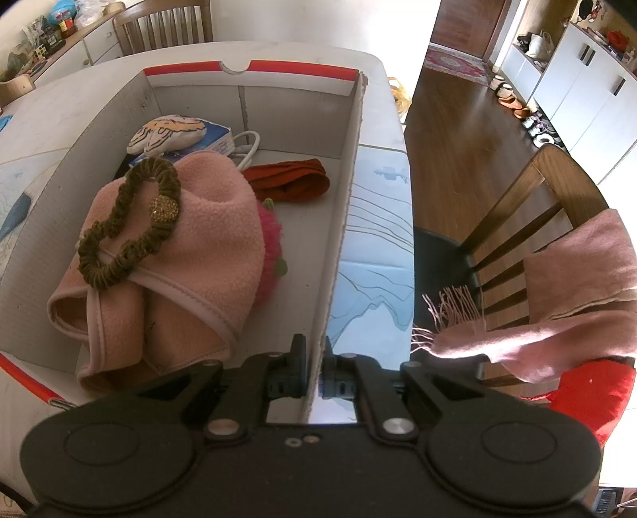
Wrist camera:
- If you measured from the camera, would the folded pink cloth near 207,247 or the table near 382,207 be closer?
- the folded pink cloth
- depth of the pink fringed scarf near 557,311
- 326mm
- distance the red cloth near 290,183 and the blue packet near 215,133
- 78mm
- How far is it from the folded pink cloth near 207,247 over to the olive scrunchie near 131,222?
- 51mm
